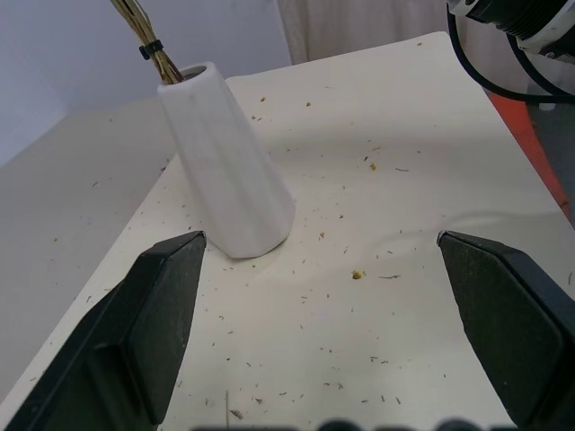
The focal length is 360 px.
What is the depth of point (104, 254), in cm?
34.9
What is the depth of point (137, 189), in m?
0.438
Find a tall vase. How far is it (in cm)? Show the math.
Location: (240, 193)
Edges: (177, 84), (268, 251)
Apparent size = sqrt((268 - 177)**2 + (251 - 84)**2) = 190 px
Actual size ~ 13.7 cm
Distance = focal length * actual size / apparent size = 360 * 13.7 / 190 = 26.0 cm
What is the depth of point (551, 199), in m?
0.255
